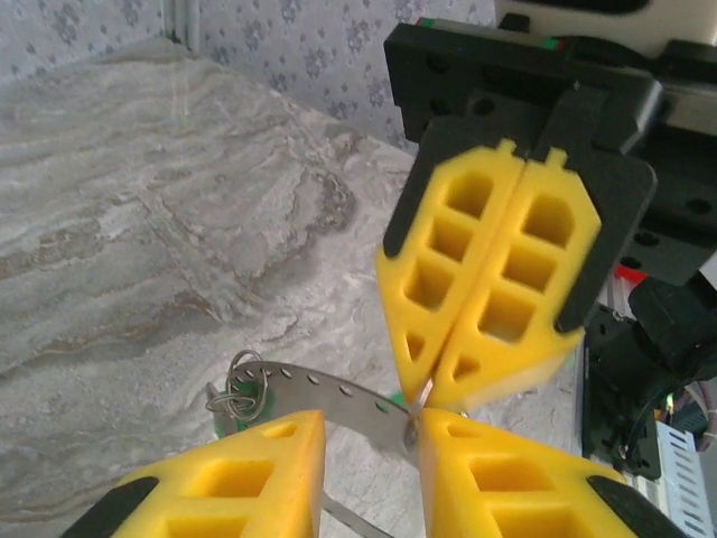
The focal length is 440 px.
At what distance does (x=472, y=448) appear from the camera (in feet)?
0.236

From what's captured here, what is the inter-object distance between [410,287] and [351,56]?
66.4 centimetres

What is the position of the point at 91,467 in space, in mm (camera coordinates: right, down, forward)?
(-175, 127, 278)

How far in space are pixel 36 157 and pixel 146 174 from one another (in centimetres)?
10.4

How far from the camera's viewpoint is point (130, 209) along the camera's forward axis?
1.419 feet

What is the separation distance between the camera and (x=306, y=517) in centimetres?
7.3

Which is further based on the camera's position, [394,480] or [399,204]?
[394,480]

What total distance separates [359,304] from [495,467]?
0.360 meters

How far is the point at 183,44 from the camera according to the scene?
0.754m

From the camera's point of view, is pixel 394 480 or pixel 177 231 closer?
pixel 394 480

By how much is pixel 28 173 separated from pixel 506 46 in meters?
0.486

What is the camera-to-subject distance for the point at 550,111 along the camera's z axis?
10.5 centimetres

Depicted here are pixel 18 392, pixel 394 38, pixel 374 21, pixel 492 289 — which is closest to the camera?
pixel 492 289

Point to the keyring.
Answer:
(336, 392)

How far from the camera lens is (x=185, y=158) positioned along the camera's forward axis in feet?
1.659

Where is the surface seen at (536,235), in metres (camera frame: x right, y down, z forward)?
(0.042, -0.008, 0.106)

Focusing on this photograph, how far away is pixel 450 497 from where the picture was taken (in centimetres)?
6.3

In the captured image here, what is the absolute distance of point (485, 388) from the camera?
9.9 centimetres
